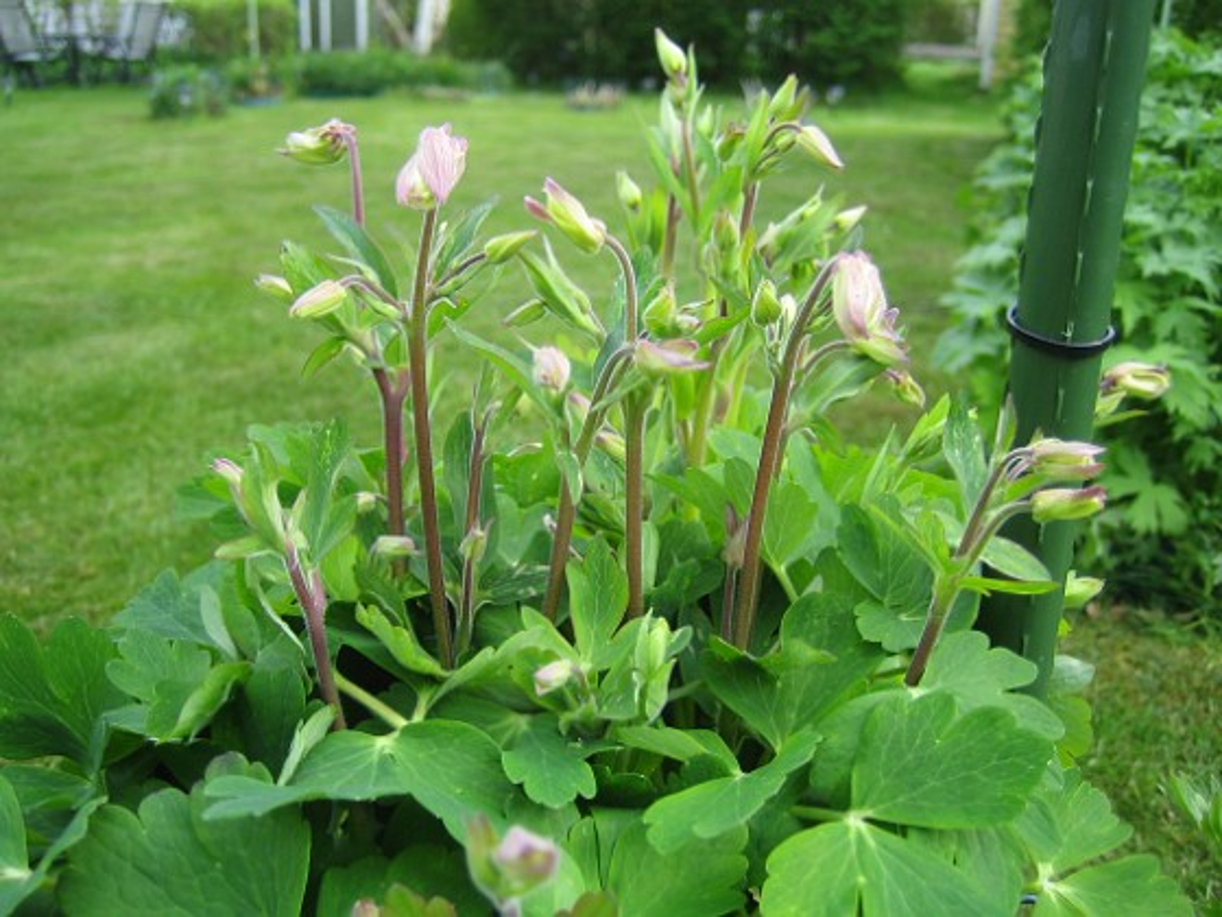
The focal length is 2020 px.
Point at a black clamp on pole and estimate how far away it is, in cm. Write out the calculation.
Pixel: (1057, 343)
Edges: (1007, 328), (1107, 348)
Apparent size = √((1107 − 1007)² + (348 − 328)²) = 102 px
Physical size ≈ 3.3 cm
Distance from the camera = focal length × physical size / apparent size = 2020 × 3.3 / 102 = 65.4 cm
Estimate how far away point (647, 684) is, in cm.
57.9
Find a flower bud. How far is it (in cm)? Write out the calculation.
Pixel: (865, 311)
Edges: (841, 256), (889, 365)
Apparent size = √((889 − 841)² + (365 − 256)²) = 119 px
Physical size ≈ 3.2 cm
Distance from the camera = focal length × physical size / apparent size = 2020 × 3.2 / 119 = 54.3 cm
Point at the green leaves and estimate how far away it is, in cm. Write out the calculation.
Pixel: (945, 765)
Edges: (858, 763), (1044, 767)
Apparent size = √((1044 − 858)² + (767 − 763)²) = 186 px
Physical size ≈ 5.2 cm
Distance from the camera = focal length × physical size / apparent size = 2020 × 5.2 / 186 = 56.5 cm
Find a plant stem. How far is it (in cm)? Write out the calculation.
Pixel: (426, 442)
Edges: (426, 215), (448, 664)
Apparent size = √((448 − 426)² + (664 − 215)²) = 450 px
Physical size ≈ 13.2 cm
Distance from the camera = focal length × physical size / apparent size = 2020 × 13.2 / 450 = 59.3 cm
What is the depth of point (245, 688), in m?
0.591
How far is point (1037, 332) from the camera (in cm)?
65.2
